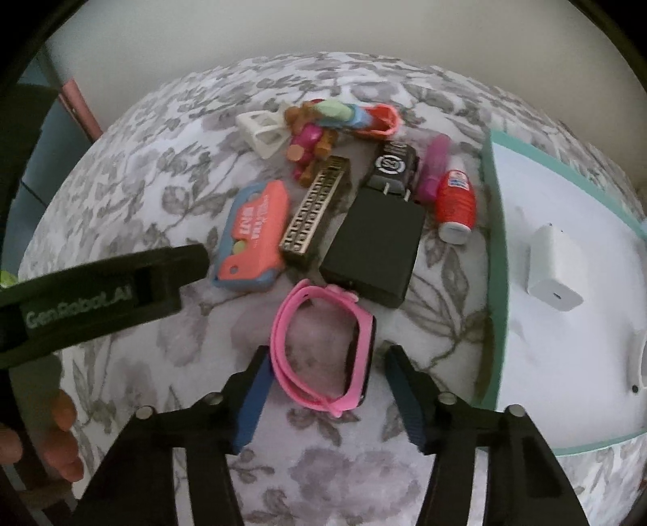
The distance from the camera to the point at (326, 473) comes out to 0.102 m.
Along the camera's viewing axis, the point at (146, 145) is 0.252 m out.
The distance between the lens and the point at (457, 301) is 0.131 m.
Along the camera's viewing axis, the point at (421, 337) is 0.126 m out.
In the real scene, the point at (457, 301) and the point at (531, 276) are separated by 0.055 m, point to point.
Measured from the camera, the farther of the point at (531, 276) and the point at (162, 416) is the point at (531, 276).
